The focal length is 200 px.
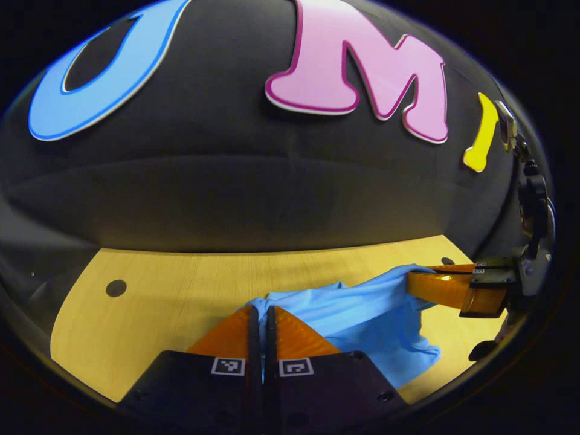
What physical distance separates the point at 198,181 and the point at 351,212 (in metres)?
0.262

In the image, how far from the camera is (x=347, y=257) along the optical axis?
41.6cm

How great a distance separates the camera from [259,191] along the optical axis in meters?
0.274

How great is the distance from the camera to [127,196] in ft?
0.717

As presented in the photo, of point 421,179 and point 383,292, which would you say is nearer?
point 383,292

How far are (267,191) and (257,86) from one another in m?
0.167

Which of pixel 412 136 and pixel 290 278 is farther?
pixel 290 278

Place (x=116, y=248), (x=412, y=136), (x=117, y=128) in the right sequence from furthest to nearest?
1. (x=116, y=248)
2. (x=412, y=136)
3. (x=117, y=128)

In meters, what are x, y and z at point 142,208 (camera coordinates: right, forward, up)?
(-0.235, 0.245, 0.018)

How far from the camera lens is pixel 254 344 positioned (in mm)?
79

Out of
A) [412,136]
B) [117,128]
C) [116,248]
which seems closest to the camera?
[117,128]

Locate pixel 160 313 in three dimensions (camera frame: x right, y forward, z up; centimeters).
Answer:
(-20.7, 22.6, -18.2)

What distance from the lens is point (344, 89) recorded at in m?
0.182

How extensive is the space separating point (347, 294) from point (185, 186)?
253 mm

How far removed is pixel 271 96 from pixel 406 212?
0.369 meters

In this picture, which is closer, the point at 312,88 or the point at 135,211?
the point at 312,88

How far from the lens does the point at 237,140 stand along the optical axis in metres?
0.210

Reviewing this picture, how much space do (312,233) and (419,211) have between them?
0.896 ft

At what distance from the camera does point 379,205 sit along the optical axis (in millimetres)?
341

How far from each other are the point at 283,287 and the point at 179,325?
7.74 inches

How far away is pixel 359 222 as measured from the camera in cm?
36.6

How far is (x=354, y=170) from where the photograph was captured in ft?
0.912

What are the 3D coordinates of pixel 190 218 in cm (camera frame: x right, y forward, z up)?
(-16.1, 28.4, -0.1)
